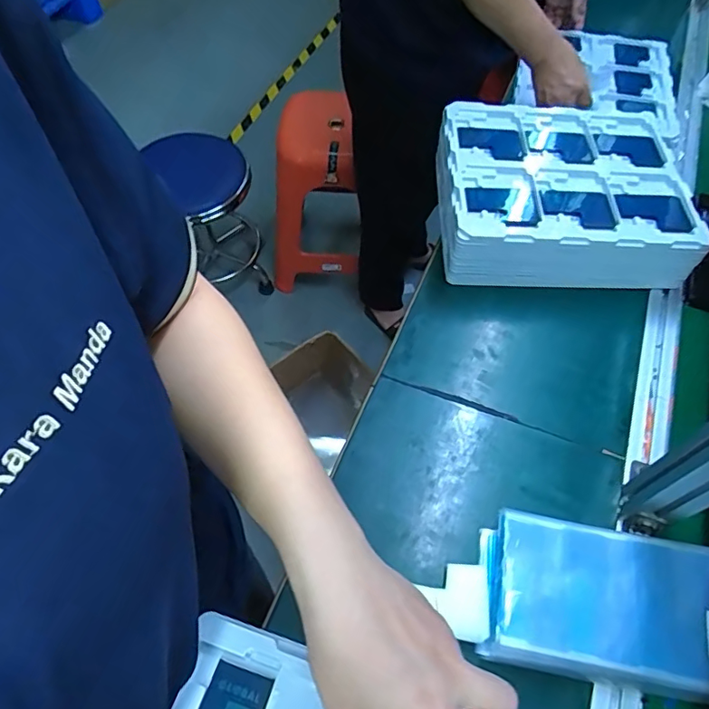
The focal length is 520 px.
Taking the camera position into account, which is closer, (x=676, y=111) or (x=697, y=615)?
(x=697, y=615)

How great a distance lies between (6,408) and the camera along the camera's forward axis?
15.8 centimetres

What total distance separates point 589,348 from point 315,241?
1.250 metres

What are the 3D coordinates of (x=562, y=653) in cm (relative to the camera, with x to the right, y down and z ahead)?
(18.1, 25.9, 43.7)

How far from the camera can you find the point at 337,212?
1.669 meters

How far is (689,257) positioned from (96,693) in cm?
72.9

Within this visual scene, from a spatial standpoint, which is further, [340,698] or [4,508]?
[340,698]

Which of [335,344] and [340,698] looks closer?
[340,698]

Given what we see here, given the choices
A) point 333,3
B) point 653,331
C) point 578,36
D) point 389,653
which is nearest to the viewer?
point 389,653

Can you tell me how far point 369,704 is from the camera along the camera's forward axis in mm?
257

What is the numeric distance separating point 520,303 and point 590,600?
0.376 meters

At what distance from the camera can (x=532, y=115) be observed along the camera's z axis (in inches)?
30.36

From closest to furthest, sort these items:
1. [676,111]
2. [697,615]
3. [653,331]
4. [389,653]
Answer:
[389,653]
[697,615]
[653,331]
[676,111]

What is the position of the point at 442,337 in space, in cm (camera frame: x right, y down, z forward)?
(11.3, -2.2, 66.0)

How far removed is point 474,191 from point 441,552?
17.90 inches

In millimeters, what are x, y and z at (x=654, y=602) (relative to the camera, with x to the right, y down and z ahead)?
(272, 225, 457)

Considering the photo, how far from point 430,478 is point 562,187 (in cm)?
42.7

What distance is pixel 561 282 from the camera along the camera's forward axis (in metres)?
0.685

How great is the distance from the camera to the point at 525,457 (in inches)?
22.41

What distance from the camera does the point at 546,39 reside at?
76.8 centimetres

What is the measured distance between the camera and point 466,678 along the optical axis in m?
0.273

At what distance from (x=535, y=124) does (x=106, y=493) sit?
780 mm

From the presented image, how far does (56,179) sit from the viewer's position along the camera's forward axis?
186 mm
